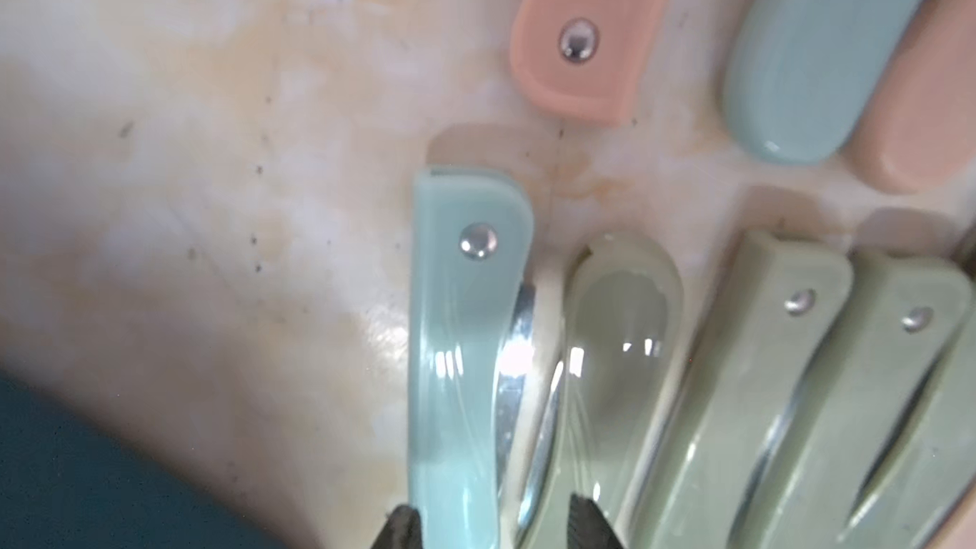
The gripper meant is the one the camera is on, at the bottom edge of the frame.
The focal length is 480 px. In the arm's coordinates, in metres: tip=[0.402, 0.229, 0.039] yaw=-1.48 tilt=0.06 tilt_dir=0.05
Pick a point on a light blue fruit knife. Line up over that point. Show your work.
Light blue fruit knife: pixel (464, 363)
Going straight down, the gripper lands at: (501, 468)
Gap right in the picture ≈ -0.008 m
Gap up in the picture ≈ 0.028 m
Picture right, in the arm's axes = (cos(yaw), sin(yaw)) = (cos(-1.48), sin(-1.48)) = (0.091, -0.996)
Picture up, in the arm's axes = (-sin(yaw), cos(yaw)) = (0.996, 0.091)
Move = gap right · picture right + gap up · picture up = -0.008 · (0.091, -0.996) + 0.028 · (0.996, 0.091) = (0.027, 0.011) m
Goal = tip + move = (0.402, 0.229) + (0.027, 0.011) = (0.429, 0.240) m
Length of the move = √(0.027² + 0.011²) = 0.029 m
Lined up before the move (within 0.02 m)? 0.029 ≥ 0.02, so no
